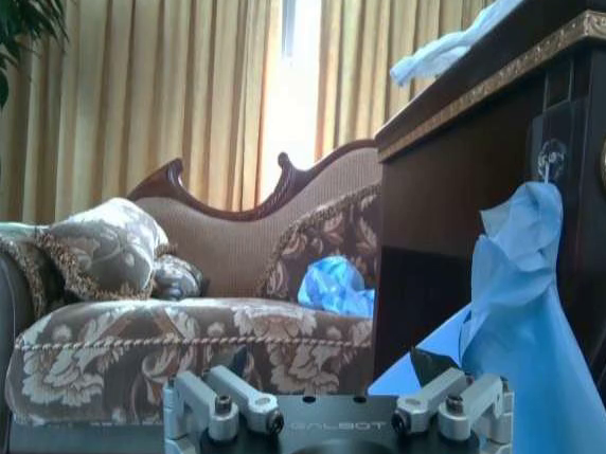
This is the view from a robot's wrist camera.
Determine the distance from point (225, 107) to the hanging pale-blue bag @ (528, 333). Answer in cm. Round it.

The distance is about 243 centimeters.

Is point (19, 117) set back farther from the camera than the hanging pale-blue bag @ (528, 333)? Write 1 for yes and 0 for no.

1

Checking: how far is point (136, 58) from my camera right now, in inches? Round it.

Close to 95 inches.

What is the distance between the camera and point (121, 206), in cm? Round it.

Close to 141 centimeters.

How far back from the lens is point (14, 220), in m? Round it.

Around 2.34 meters.

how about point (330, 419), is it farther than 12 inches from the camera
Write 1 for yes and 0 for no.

0

